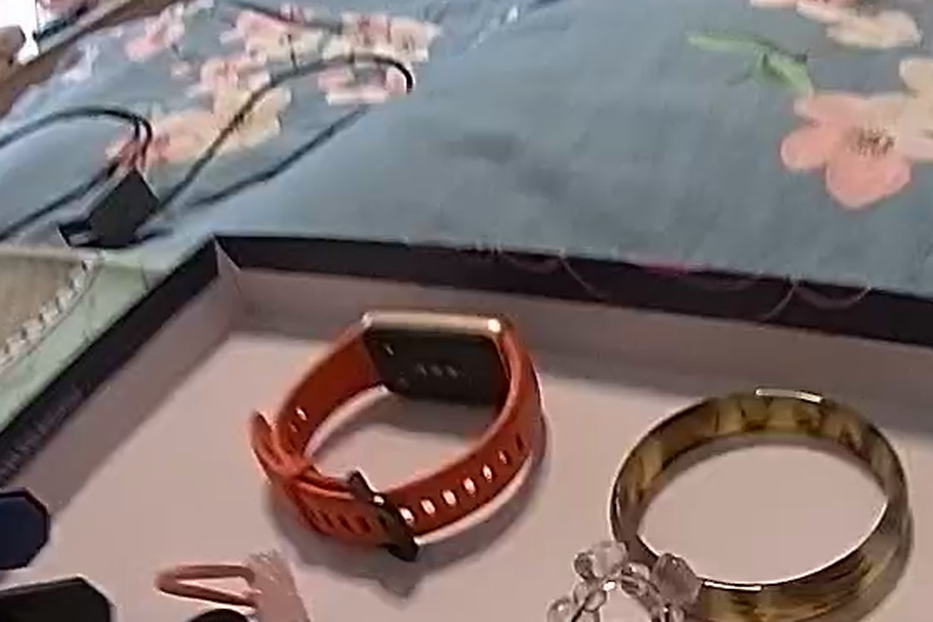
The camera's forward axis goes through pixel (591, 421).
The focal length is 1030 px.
**Question:** Please state where the orange watch is relative to the camera as three numbers (x, y, z) in centimeters, using axes x right, y down, z forward.
**Answer:** [-4.9, -2.7, 25.5]

